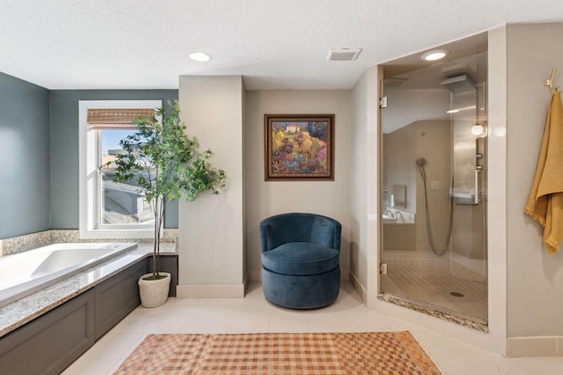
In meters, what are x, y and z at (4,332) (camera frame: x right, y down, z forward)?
(-1.39, 0.73, 1.36)

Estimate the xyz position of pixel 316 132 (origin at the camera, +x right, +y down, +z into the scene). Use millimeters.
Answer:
(428, -667, 3288)

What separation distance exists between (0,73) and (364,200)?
376 centimetres

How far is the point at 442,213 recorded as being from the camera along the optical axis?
8.80ft

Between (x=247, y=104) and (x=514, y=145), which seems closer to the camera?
(x=514, y=145)

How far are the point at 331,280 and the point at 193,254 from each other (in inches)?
55.4

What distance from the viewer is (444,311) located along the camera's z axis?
215 centimetres

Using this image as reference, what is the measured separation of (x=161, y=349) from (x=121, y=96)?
2.77m

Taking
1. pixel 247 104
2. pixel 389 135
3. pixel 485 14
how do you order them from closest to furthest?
pixel 485 14, pixel 389 135, pixel 247 104

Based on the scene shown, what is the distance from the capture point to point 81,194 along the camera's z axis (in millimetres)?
3177

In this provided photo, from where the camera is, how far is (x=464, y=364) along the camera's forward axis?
5.78 feet

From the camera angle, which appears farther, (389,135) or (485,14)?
(389,135)

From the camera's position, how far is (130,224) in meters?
3.31

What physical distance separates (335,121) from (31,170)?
3460 mm

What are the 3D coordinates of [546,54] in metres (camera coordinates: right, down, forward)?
(1.79, -0.90, 1.83)

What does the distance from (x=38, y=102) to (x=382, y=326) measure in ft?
13.9

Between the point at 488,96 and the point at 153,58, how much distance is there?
269cm

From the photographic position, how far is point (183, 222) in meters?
2.78

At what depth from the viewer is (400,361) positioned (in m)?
1.79

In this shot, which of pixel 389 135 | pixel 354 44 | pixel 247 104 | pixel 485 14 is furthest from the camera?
pixel 247 104

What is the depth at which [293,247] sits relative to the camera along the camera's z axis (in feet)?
9.03

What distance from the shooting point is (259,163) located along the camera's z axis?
10.8 feet

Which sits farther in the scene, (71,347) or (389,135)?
(389,135)
